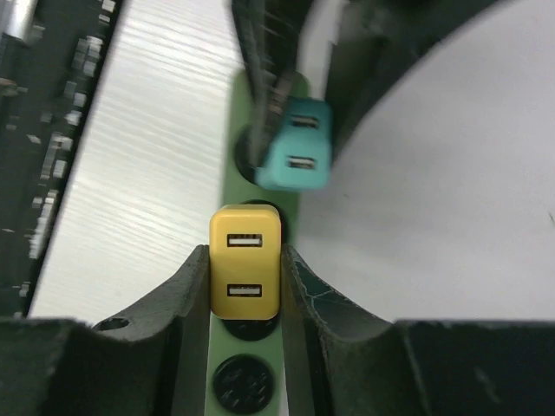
### how far away is the surface at (x=254, y=231) from the camera in this shot
Roughly is fine. Reply in plain English.
Roughly 13 centimetres from the viewpoint.

### What's the distance from my viewpoint to the yellow USB plug near (x=245, y=264)? Roughly is fine. Reply in plain English.
It's about 13 centimetres away.

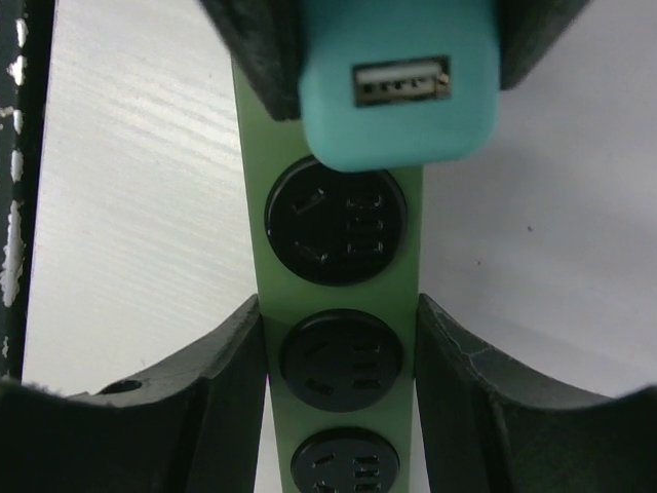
### how far away is the strip near (x=343, y=296) from the camera in this shot
Roughly is fine. Reply in plain English.
Roughly 12 centimetres from the viewpoint.

### What's the distance from my viewpoint to the teal plug near (x=394, y=102)? Roughly is fine. Reply in plain English.
It's about 6 centimetres away.

